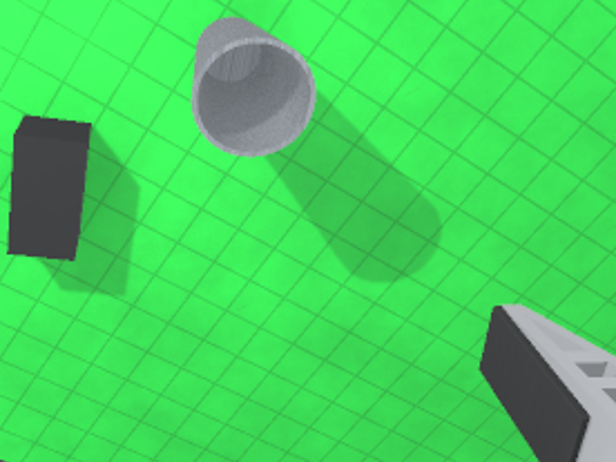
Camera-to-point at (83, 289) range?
48.7 centimeters, roughly.

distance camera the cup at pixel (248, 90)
41.2 centimeters from the camera.

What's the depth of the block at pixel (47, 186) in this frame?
Maybe 39.9 centimeters.

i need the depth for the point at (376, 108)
46.7 centimeters from the camera.

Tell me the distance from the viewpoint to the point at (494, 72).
It's roughly 47.4 centimeters from the lens.

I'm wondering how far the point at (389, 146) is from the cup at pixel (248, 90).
Roughly 12.2 centimeters in a straight line.

